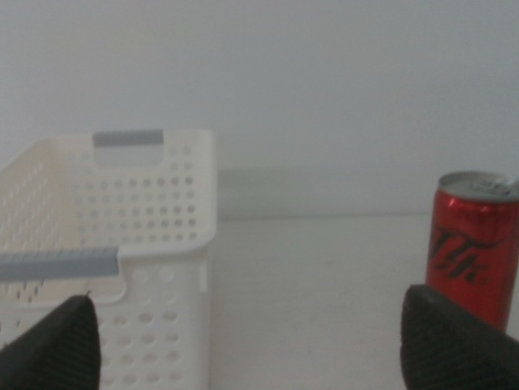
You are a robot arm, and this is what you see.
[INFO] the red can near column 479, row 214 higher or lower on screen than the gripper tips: higher
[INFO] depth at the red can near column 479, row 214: 291 millimeters
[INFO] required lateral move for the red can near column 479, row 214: right
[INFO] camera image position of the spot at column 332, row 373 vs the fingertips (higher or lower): lower
